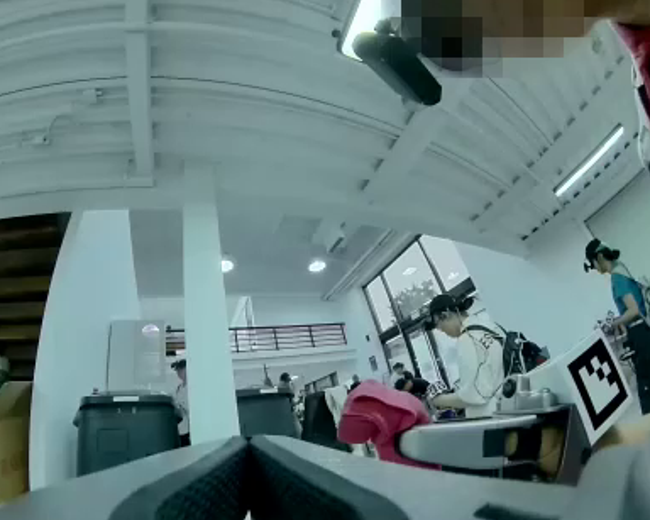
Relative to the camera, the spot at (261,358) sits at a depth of 5.4m.
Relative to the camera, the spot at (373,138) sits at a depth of 2.1m.
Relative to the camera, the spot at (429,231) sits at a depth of 3.1m.
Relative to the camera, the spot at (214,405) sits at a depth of 0.9m.
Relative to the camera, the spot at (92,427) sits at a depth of 0.7m.
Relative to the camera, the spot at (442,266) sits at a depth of 6.2m.
